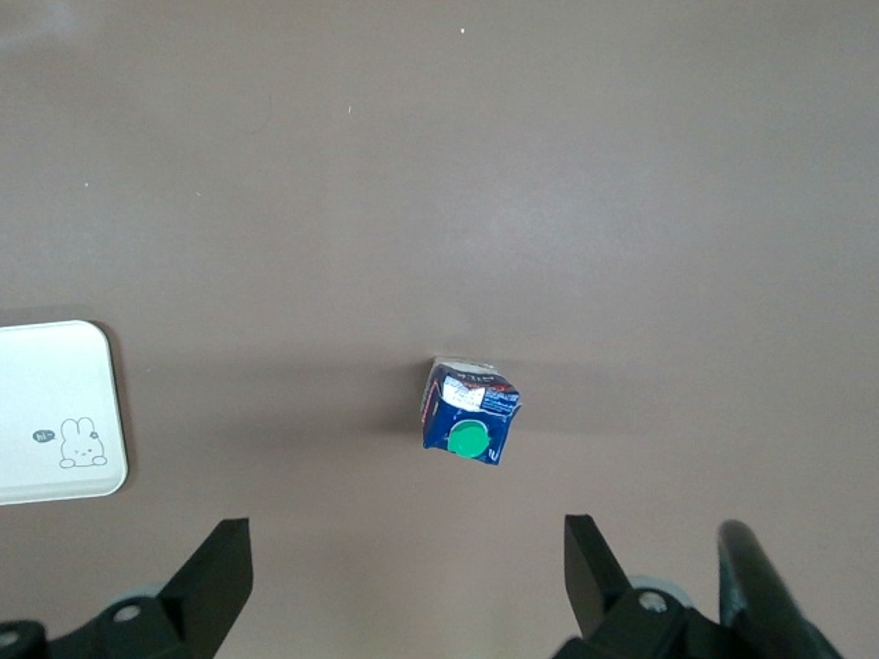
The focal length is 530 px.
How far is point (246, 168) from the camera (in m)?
0.63
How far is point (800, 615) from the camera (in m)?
0.10
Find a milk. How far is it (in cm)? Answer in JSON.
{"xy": [470, 411], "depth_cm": 44.2}
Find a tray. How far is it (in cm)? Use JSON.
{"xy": [55, 413], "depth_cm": 65.3}
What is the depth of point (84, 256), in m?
0.64
